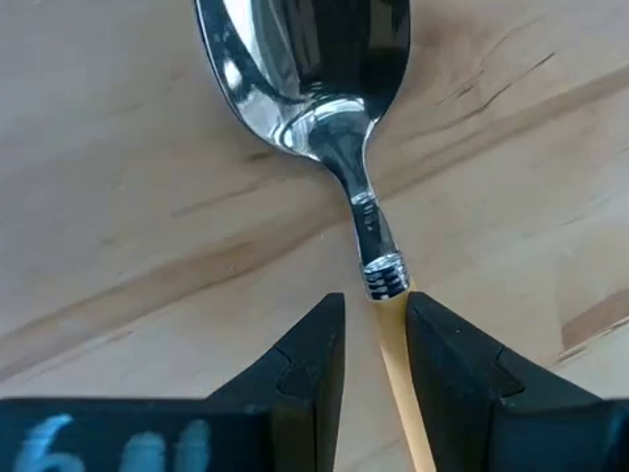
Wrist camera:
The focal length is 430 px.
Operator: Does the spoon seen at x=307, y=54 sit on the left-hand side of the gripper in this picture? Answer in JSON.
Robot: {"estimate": true}
